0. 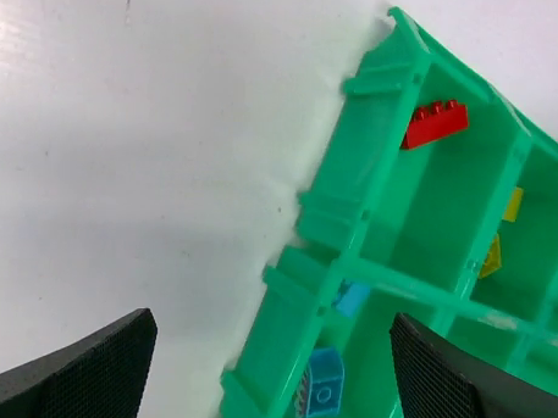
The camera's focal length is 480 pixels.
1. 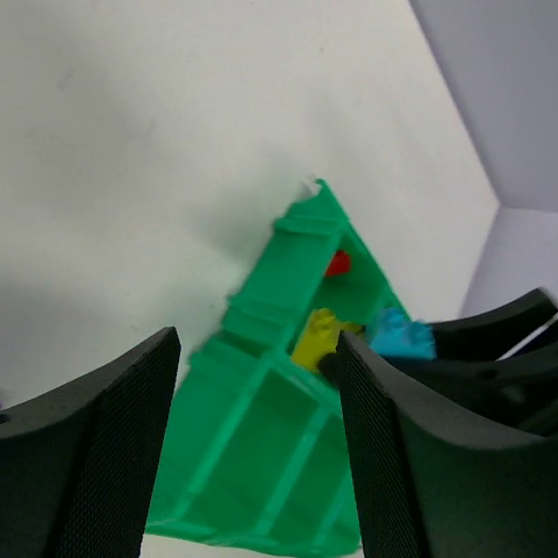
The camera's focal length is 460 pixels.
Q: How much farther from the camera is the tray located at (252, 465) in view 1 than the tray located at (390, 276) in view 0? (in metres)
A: 0.127 meters
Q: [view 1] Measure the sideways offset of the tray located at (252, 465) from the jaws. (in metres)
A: Left by 0.016 meters
